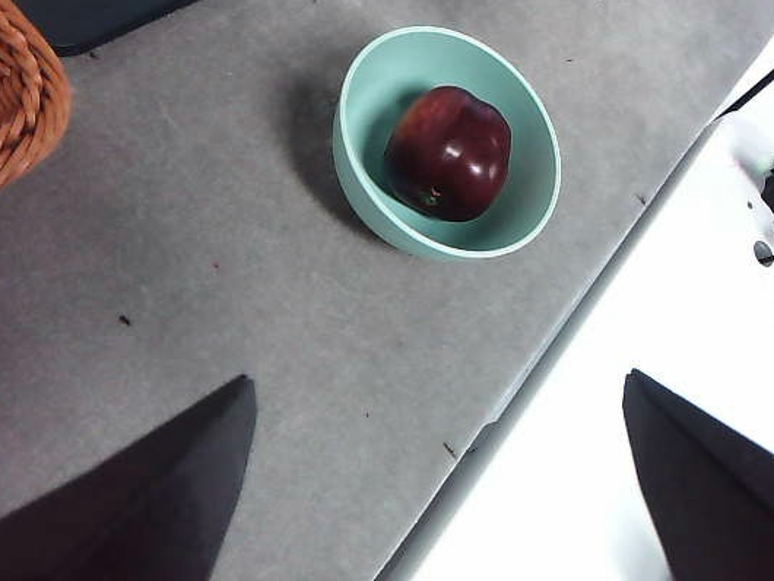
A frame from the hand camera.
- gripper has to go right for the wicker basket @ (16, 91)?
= No
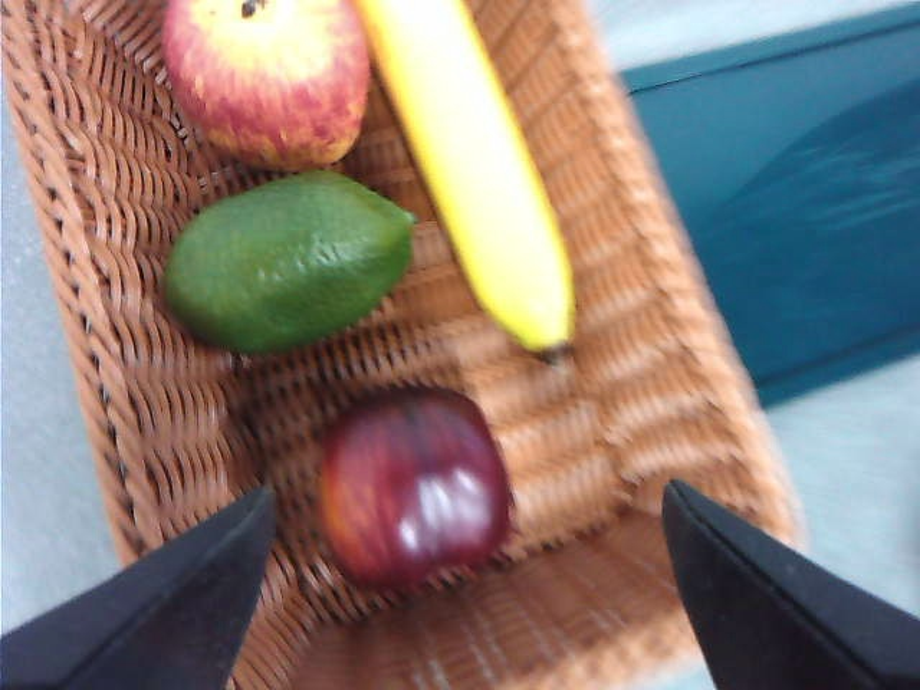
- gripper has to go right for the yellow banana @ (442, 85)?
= No
